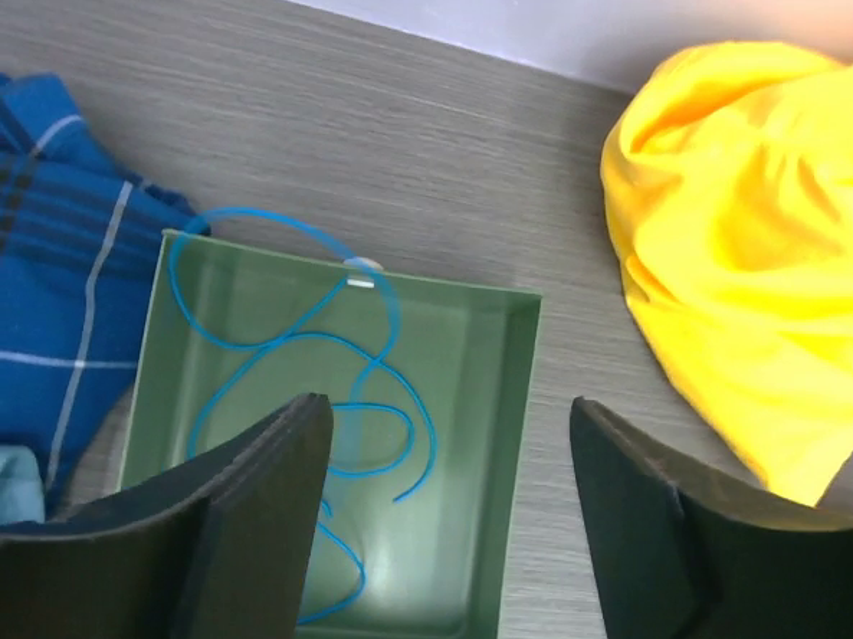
Compared with the blue cloth at pixel x=81, y=220, the green tray at pixel x=423, y=623 sits to the right in the photo.
The vertical direction in the picture that takes the green tray at pixel x=423, y=623 to the blue cloth at pixel x=81, y=220 is up.
